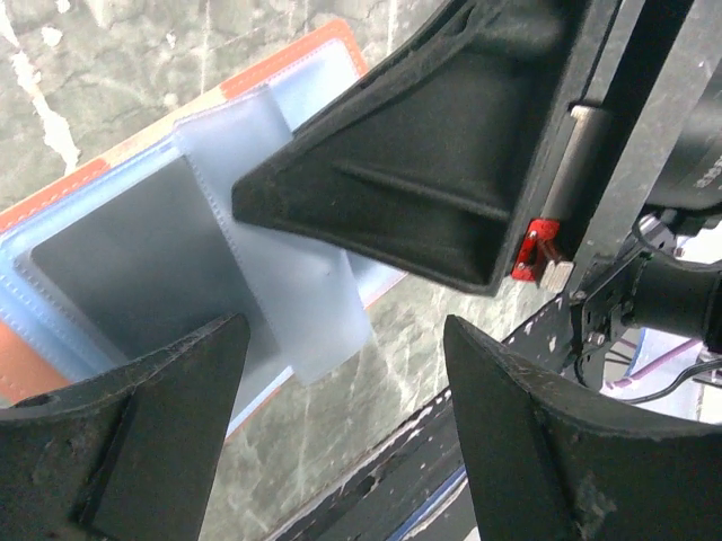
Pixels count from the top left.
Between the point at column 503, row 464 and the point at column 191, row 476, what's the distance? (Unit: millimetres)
75

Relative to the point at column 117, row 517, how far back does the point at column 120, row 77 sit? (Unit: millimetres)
49

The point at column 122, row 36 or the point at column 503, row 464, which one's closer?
point at column 503, row 464

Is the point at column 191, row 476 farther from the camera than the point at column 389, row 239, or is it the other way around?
point at column 389, row 239

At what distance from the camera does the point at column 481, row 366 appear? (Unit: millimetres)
111

